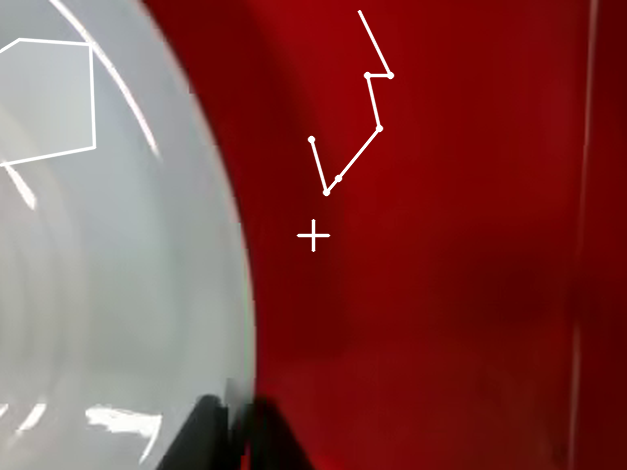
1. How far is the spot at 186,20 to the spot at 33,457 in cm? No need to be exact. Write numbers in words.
ten centimetres
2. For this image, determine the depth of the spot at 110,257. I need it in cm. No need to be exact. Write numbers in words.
eleven centimetres
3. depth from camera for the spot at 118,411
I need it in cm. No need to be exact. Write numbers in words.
eleven centimetres
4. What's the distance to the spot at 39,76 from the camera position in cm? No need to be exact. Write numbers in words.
ten centimetres
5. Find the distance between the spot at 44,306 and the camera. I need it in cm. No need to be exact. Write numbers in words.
eleven centimetres
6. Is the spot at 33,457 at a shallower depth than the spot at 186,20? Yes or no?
no
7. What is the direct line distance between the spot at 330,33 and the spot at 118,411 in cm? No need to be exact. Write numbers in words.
nine centimetres
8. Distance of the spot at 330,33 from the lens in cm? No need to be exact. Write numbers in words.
ten centimetres
